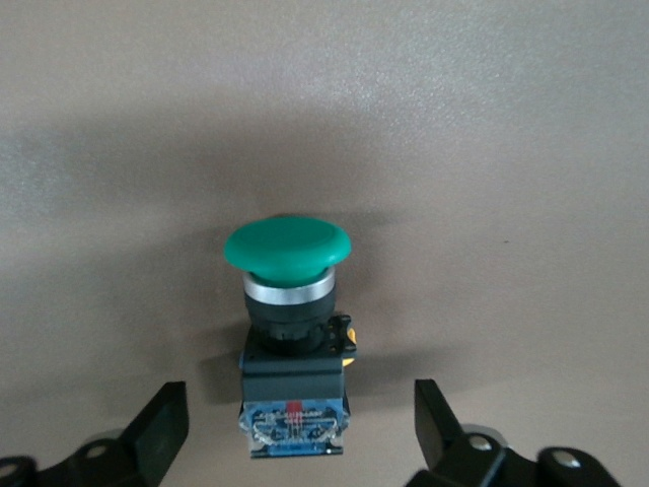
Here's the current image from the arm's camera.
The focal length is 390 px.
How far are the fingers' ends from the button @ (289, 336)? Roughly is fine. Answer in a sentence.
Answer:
The gap from the gripper tips to the button @ (289, 336) is around 2 inches.
